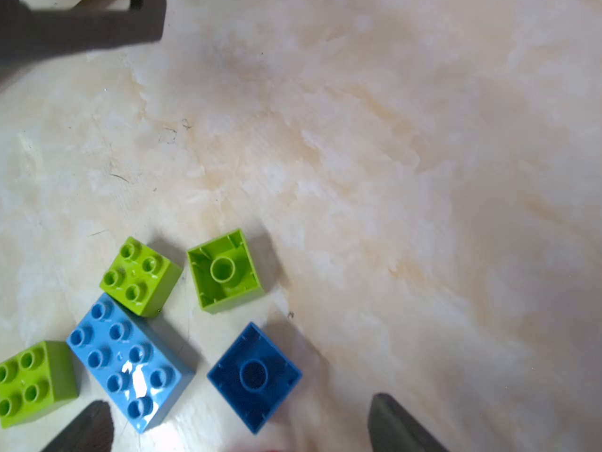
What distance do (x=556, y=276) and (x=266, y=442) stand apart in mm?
159

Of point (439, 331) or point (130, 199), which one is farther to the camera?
point (130, 199)

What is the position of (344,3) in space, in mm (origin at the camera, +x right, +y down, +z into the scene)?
(29, -152, 247)

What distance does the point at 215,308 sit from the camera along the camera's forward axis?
156 millimetres

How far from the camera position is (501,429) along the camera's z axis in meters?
0.16

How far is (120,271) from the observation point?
0.16m

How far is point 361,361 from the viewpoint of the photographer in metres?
0.16

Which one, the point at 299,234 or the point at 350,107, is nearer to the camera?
the point at 299,234

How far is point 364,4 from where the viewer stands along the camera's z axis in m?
0.25

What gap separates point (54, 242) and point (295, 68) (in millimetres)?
201

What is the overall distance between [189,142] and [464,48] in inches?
7.33

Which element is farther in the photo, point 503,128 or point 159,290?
point 503,128

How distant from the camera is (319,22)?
0.24 m

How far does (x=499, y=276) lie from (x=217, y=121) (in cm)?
18.4

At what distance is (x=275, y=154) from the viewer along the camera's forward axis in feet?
0.68

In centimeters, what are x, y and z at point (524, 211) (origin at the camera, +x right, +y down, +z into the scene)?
(11.2, -0.6, 19.0)

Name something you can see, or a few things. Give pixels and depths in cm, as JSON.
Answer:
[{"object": "upturned dark-blue square", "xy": [255, 379], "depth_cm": 14.4}, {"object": "long light-blue brick", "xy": [131, 360], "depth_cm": 14.2}]

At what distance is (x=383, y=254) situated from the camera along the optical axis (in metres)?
0.18
